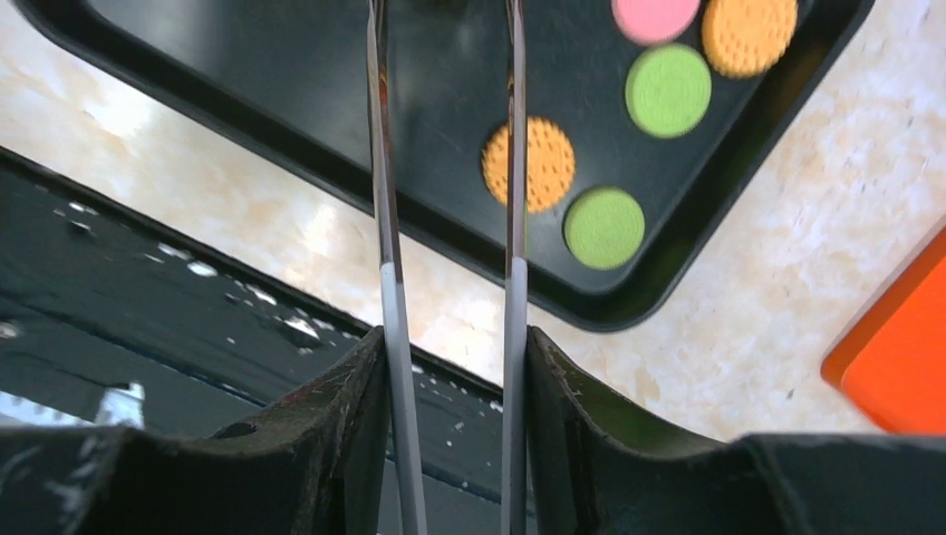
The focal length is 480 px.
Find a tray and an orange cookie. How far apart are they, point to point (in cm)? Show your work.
Tray: at (254, 64), depth ≈ 23.0 cm
Orange cookie: at (746, 25), depth ≈ 24.2 cm
Offset across the image ≈ 24.5 cm
Depth offset = 24.2 − 23.0 = 1.2 cm
Straight-line distance = √(offset across the image² + depth offset²) = √(24.5² + 1.2²) = 24.5 cm
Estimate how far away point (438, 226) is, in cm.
25.5
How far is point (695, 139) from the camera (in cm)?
26.7
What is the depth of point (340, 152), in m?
0.25
